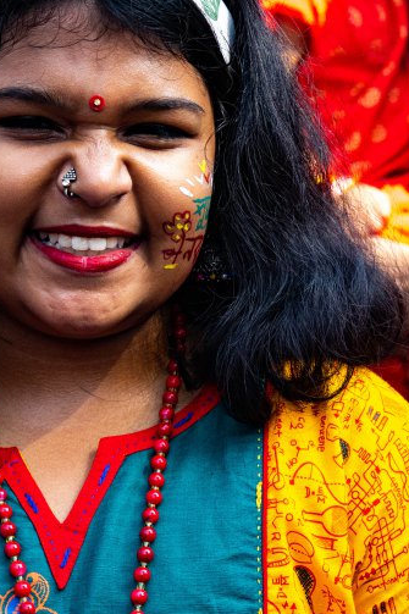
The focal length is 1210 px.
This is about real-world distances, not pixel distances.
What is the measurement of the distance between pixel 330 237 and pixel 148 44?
46cm

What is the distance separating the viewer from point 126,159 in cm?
154

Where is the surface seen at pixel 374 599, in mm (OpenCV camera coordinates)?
(220, 381, 1576)

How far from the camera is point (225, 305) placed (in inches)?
69.6

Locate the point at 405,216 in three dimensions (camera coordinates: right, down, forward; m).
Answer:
(0.38, -0.17, 2.27)

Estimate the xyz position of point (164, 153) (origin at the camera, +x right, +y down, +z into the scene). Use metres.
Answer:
(-0.05, -0.20, 1.57)

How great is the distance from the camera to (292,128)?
1.84 metres

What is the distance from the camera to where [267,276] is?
1759 mm

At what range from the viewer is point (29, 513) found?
1583 mm

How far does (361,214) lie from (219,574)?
2.31 ft

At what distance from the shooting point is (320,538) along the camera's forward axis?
5.14 ft

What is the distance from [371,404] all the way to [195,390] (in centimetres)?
25

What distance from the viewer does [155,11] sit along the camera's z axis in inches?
61.4

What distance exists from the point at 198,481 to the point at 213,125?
19.2 inches

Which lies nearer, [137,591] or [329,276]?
[137,591]

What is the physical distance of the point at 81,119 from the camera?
5.00 ft

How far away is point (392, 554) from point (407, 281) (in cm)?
59

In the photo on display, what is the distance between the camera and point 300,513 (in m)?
1.58

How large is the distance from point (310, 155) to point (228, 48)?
0.82 ft
